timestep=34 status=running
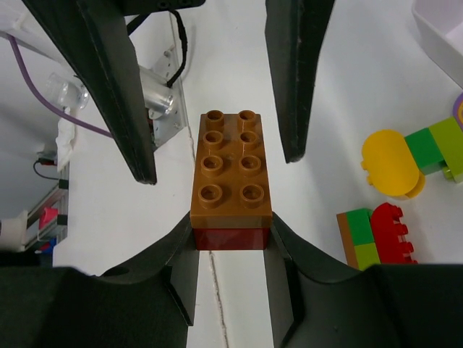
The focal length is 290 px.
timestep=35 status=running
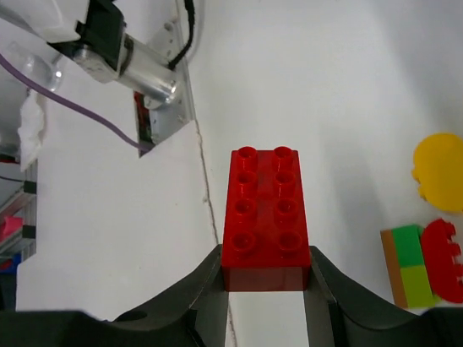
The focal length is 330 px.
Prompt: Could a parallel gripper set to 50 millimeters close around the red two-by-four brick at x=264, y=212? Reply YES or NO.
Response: YES

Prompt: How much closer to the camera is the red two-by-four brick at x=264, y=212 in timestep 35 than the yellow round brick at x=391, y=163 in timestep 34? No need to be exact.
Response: 119 millimeters

